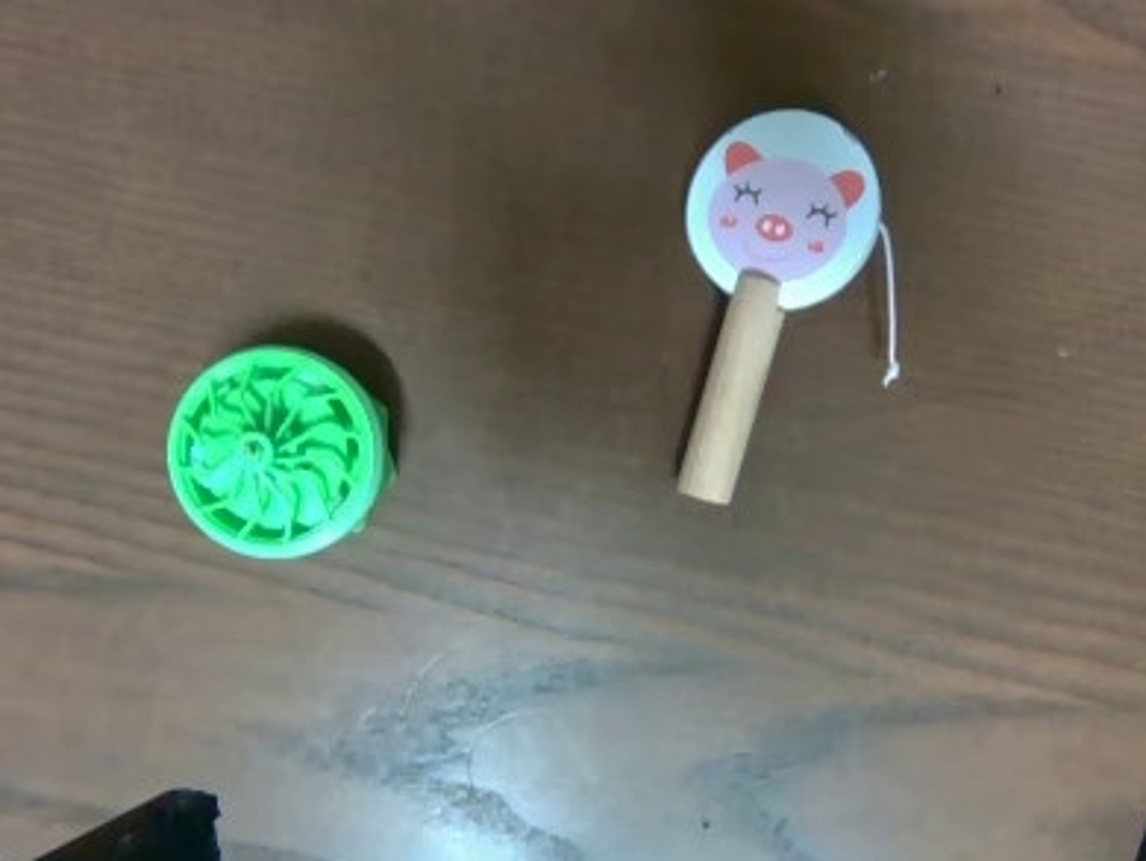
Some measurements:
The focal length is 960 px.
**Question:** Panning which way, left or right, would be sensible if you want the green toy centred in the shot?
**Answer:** left

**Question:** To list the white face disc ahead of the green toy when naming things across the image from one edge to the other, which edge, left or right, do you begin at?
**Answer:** right

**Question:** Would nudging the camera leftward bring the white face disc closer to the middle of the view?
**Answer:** no

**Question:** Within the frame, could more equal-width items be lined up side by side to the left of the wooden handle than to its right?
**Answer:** yes

